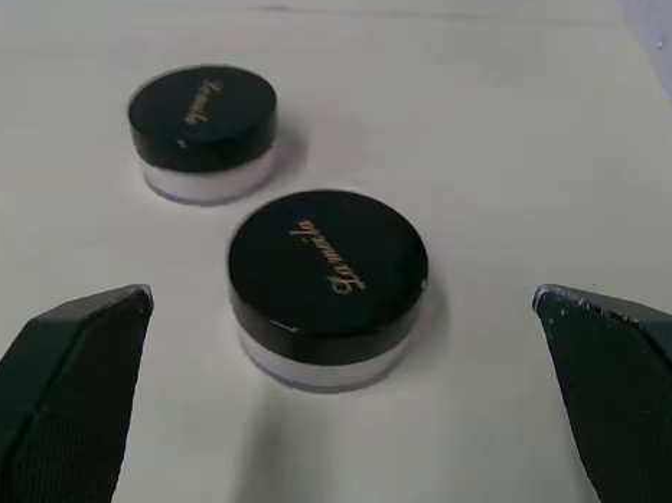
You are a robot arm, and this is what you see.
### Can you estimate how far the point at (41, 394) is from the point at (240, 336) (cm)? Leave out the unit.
10.1

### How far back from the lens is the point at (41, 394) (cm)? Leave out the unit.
6.0

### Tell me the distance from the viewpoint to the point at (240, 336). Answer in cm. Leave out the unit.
16.0

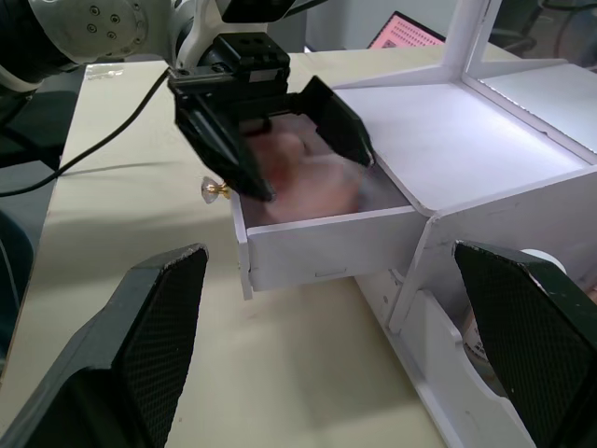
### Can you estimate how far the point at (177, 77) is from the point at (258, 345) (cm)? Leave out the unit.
18.5

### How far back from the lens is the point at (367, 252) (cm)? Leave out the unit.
21.1

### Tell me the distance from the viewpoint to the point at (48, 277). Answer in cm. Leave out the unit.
30.4

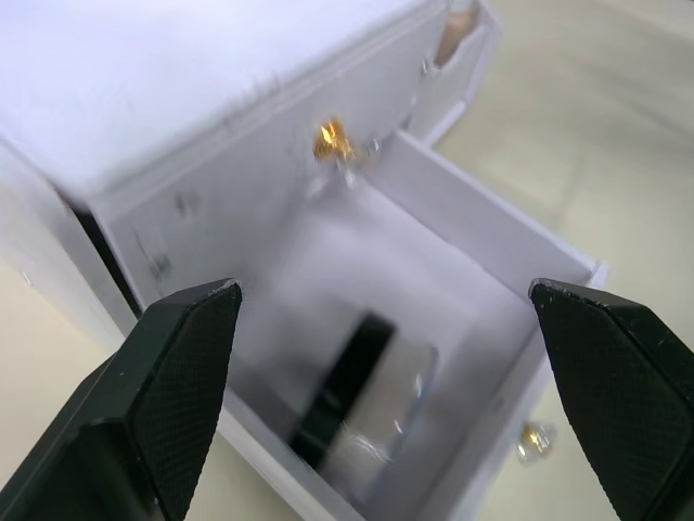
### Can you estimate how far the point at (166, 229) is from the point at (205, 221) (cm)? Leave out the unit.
1.3

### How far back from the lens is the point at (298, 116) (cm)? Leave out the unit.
12.5

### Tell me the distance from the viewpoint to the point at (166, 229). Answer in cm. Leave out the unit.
10.0

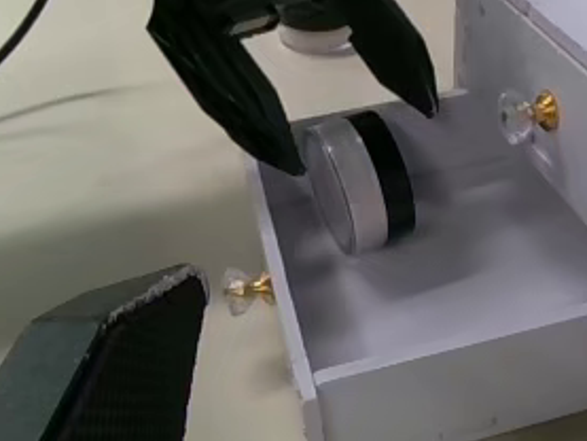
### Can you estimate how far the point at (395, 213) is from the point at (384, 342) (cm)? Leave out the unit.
5.1

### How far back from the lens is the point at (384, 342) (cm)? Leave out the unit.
31.2

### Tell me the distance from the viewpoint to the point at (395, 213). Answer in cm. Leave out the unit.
32.4

